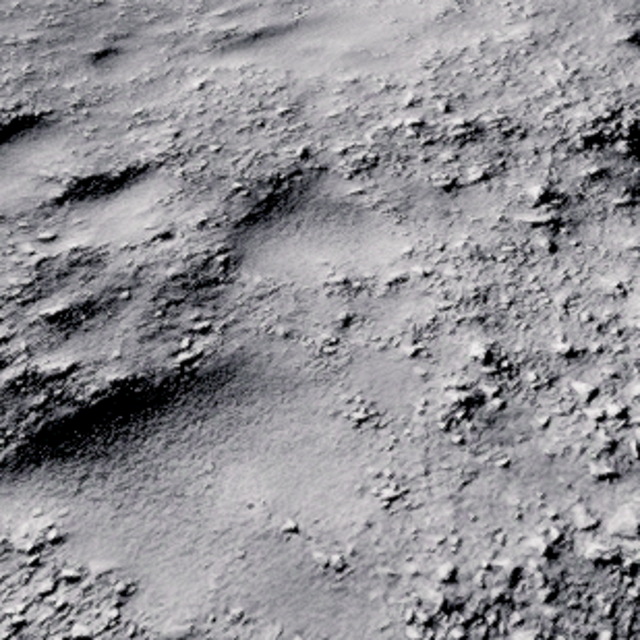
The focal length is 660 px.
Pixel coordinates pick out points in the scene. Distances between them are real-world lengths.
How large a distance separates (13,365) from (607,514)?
2.56m

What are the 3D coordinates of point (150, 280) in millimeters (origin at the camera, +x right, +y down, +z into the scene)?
(-925, -213, 3447)

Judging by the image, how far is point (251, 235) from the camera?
3.72 meters

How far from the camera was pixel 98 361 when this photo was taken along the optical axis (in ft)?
9.92

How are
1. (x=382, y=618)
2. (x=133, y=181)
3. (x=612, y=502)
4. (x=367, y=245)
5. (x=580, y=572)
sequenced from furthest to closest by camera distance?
(x=133, y=181) → (x=367, y=245) → (x=612, y=502) → (x=580, y=572) → (x=382, y=618)

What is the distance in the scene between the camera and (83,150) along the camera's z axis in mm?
4426

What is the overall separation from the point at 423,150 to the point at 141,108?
2.13m

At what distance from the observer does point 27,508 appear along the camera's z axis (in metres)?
2.46

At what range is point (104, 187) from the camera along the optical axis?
4.11 m

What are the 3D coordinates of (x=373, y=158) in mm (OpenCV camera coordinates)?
(300, -1016, 4270)

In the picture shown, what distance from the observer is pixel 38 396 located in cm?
287

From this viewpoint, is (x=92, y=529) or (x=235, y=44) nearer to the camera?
(x=92, y=529)

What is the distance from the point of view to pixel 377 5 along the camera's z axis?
6.01 metres

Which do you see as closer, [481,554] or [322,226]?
[481,554]

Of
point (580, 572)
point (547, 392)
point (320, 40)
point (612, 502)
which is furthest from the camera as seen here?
point (320, 40)

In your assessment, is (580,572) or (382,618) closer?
(382,618)

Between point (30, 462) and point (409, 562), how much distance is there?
1.54 metres

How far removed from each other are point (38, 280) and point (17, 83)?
8.13ft

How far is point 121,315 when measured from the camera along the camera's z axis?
3250 mm

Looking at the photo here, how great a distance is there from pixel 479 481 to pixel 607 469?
0.47m

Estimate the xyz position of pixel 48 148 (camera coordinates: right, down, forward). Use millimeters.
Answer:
(-1920, -1215, 4401)

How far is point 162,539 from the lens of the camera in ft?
7.84

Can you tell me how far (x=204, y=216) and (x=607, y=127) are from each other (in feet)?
8.36
